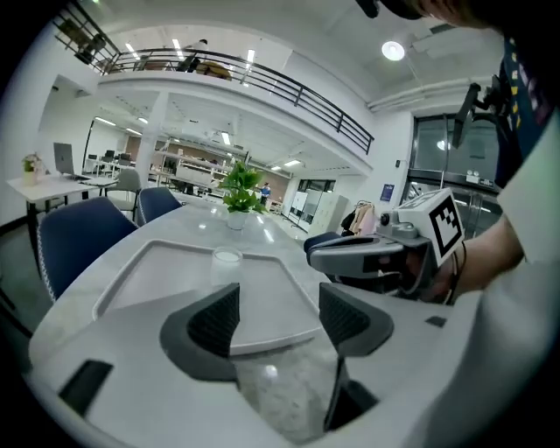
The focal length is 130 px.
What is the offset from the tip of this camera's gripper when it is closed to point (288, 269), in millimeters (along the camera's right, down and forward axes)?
(19, 97, 280)

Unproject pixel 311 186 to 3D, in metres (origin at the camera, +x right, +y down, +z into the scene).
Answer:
(1.525, -1.615, 6.009)

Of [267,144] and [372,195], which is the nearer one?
[372,195]

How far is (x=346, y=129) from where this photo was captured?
9.785 ft

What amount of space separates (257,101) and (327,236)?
2.802 meters

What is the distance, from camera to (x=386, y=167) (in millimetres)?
2879

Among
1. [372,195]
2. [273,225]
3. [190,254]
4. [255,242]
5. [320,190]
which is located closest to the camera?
[190,254]

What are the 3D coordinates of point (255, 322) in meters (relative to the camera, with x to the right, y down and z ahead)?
(-0.046, 0.190, 0.209)

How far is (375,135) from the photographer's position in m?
3.195

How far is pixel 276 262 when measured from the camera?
432 millimetres

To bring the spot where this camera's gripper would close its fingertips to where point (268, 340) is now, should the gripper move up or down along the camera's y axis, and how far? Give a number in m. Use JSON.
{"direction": "down", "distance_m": 0.153}

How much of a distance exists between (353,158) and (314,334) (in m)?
3.933

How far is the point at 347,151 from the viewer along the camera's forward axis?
9.684 ft

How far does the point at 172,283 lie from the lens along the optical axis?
212 millimetres

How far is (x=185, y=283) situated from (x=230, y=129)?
474.2cm

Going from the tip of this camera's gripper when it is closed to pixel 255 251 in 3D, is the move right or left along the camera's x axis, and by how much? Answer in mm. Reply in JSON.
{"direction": "left", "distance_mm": 101}

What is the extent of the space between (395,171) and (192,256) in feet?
13.719

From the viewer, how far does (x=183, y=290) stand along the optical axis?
0.696 feet

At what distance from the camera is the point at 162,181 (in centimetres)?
576.1

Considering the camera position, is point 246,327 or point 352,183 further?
point 352,183

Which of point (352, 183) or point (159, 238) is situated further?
point (352, 183)

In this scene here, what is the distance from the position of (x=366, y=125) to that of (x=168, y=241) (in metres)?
5.183

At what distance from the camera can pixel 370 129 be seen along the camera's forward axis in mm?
3245

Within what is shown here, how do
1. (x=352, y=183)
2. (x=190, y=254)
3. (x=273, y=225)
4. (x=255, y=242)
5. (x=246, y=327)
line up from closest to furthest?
1. (x=246, y=327)
2. (x=190, y=254)
3. (x=255, y=242)
4. (x=273, y=225)
5. (x=352, y=183)

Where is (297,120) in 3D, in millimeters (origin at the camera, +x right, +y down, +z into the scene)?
(370, -2132, 2382)

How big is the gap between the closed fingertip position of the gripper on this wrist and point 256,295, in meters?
0.217

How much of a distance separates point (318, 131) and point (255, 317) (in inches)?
132.21
